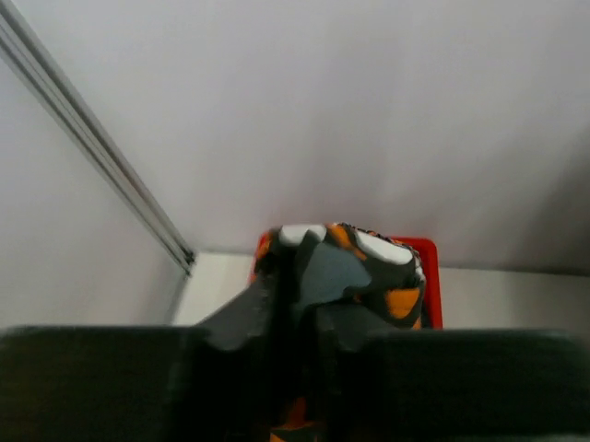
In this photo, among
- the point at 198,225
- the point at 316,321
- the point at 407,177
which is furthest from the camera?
the point at 198,225

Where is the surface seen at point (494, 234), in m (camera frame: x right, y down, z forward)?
(0.308, 0.015, 0.538)

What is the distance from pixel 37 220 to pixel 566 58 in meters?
0.579

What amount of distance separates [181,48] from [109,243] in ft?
1.053

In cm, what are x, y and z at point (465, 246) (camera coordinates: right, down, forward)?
(27.9, 3.6, 57.5)

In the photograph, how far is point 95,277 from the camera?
0.518m

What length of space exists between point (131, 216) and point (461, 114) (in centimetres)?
50.6

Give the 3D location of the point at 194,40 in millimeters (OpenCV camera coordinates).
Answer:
(-99, -186, 355)

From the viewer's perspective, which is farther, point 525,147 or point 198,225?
point 198,225

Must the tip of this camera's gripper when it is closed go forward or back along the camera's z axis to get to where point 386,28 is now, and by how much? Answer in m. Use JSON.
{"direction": "forward", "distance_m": 0.166}

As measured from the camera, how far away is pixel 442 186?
0.471m

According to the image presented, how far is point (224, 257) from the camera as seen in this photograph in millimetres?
708

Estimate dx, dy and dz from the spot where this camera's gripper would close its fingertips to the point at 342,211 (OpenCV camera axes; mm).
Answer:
(77, -38, 402)

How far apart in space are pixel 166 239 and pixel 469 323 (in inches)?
21.60

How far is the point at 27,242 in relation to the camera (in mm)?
410

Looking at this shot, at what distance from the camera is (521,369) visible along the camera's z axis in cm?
3.0

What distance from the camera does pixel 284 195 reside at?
543 mm

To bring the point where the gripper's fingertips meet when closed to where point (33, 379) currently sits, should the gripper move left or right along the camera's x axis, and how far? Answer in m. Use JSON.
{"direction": "left", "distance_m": 0.020}

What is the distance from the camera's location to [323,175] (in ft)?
1.609

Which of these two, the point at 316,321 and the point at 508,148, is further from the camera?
the point at 508,148

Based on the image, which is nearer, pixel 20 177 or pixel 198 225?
pixel 20 177

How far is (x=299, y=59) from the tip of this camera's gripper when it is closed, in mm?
276

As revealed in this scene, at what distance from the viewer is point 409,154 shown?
0.434 metres

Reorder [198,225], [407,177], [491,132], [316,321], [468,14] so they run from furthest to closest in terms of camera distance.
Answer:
[198,225] > [407,177] > [491,132] > [468,14] > [316,321]

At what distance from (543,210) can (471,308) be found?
7.59 inches

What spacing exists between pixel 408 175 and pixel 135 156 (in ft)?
1.282

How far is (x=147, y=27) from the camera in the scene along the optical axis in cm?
35.2
